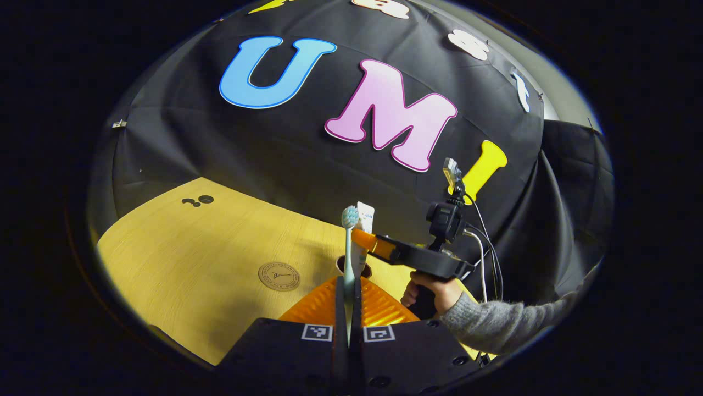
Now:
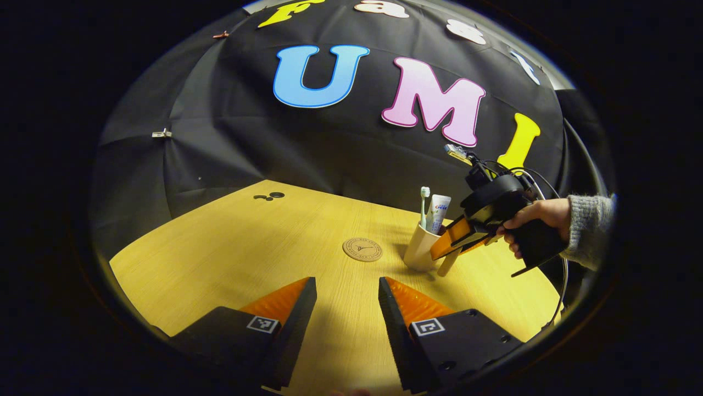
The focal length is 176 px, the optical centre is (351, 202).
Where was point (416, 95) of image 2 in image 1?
[372, 107]
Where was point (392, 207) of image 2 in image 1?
[326, 222]
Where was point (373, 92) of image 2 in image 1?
[324, 97]
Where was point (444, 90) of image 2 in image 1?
[407, 104]
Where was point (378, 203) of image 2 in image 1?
[309, 217]
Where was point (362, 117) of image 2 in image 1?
[303, 125]
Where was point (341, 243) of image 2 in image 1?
[258, 268]
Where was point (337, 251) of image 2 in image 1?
[252, 277]
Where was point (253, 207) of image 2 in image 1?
[181, 213]
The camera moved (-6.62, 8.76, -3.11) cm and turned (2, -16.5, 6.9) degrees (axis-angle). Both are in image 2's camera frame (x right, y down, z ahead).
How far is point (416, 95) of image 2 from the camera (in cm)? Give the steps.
Match in image 1: (372, 107)
Lens distortion: too large to triangulate
Estimated depth ~ 44.0 cm
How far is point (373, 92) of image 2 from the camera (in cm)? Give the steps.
Match in image 1: (324, 97)
Lens distortion: too large to triangulate
Estimated depth ~ 45.5 cm
